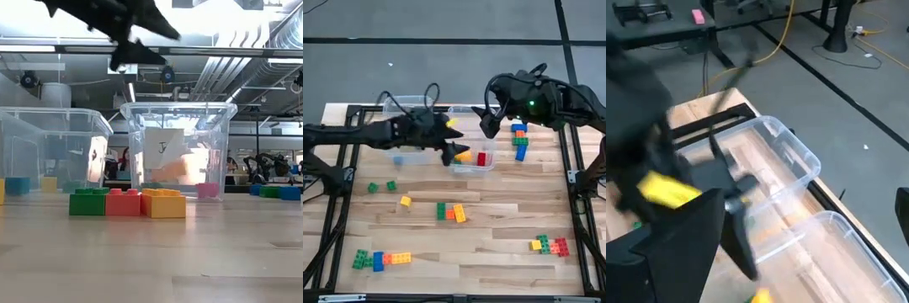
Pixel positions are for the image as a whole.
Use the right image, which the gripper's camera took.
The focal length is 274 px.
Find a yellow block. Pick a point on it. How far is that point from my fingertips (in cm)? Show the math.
Where the fingertips would meet: at (814, 198), depth: about 10.9 cm
Yellow block: at (669, 189), depth: about 23.0 cm
Forward = object depth - fingertip depth = 23.0 - 10.9 = 12.1 cm
Right of the fingertips: about -11.0 cm
Down from the fingertips: about 1.4 cm
Distance = sqrt(forward^2 + right^2 + down^2) = sqrt(12.1^2 + (-11.0)^2 + 1.4^2) = 16.4 cm
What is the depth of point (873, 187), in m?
1.75
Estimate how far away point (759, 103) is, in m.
2.21
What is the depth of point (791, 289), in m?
0.50
